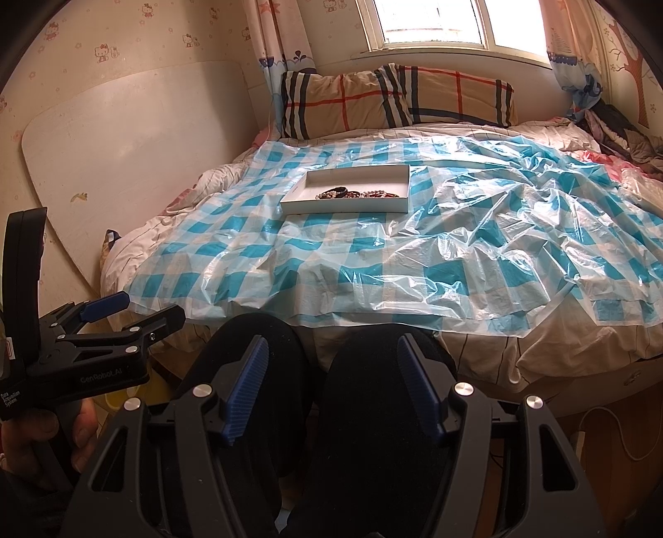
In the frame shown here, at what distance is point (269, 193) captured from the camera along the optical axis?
679mm

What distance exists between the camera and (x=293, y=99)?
105.1cm

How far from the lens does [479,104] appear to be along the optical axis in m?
0.859

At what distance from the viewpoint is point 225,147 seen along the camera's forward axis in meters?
1.136

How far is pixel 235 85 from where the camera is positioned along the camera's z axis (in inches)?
43.74

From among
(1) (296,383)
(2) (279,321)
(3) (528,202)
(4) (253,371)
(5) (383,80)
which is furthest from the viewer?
(5) (383,80)

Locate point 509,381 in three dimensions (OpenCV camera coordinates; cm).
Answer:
(19.9, 11.7, 21.9)

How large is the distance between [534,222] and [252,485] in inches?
22.59

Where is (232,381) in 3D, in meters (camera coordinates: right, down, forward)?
(-0.039, 0.040, 0.088)

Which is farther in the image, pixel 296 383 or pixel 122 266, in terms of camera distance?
pixel 122 266

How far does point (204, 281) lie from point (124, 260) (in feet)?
1.135

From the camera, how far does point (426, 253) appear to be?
352mm

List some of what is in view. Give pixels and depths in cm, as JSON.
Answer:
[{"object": "blue-checked plastic sheet", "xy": [456, 269], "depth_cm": 31.6}, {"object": "white board", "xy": [137, 149], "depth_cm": 66.1}, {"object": "shallow white box", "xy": [298, 206], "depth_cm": 56.3}]

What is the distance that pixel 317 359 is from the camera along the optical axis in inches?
12.13

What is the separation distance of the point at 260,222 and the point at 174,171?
0.661 meters

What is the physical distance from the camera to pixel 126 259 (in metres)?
0.524

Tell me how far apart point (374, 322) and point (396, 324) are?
26mm

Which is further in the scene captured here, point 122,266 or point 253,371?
point 122,266
